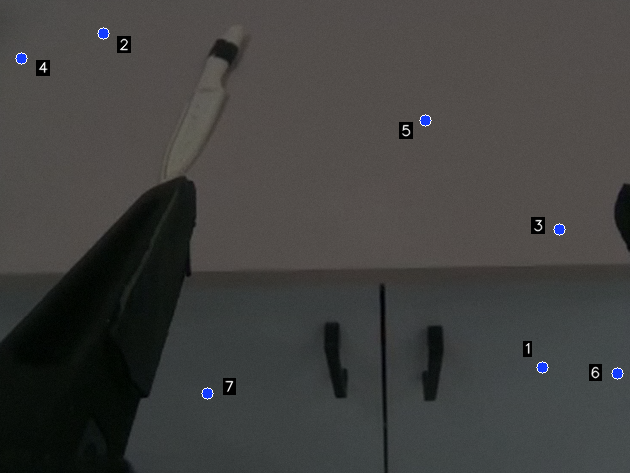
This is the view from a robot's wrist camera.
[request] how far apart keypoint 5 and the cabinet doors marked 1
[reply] ~24.0 cm
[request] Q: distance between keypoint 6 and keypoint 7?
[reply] ~37.6 cm
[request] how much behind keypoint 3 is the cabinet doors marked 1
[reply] ~12.2 cm
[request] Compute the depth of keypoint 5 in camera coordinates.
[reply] ~43.1 cm
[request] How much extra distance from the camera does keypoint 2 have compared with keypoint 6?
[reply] ~7.4 cm
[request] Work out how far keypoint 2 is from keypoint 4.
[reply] ~7.5 cm
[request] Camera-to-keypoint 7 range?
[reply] ~54.7 cm
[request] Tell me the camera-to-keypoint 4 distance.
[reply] ~52.6 cm
